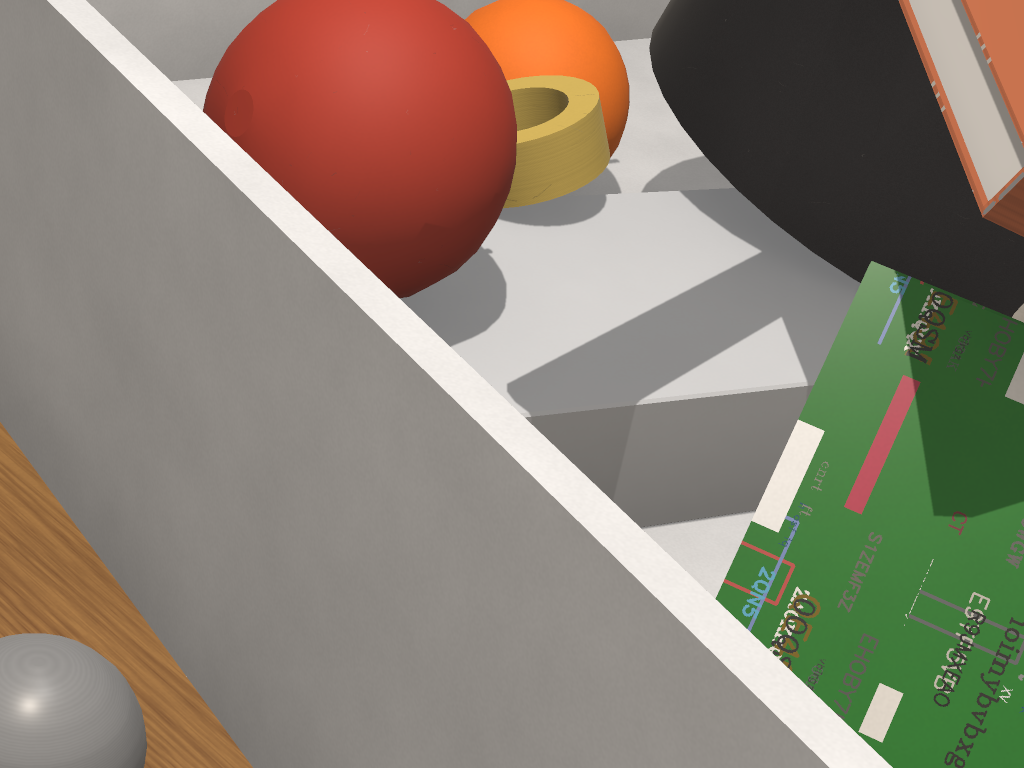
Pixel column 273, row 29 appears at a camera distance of 44.9 cm.
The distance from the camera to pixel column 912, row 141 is 52.1 cm.
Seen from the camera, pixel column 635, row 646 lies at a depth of 29.0 cm.
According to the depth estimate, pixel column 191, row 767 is 40.2 cm from the camera.
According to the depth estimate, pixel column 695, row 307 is 52.2 cm from the camera.
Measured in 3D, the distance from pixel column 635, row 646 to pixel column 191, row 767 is 14.7 cm.
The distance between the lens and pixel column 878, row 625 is 38.3 cm.
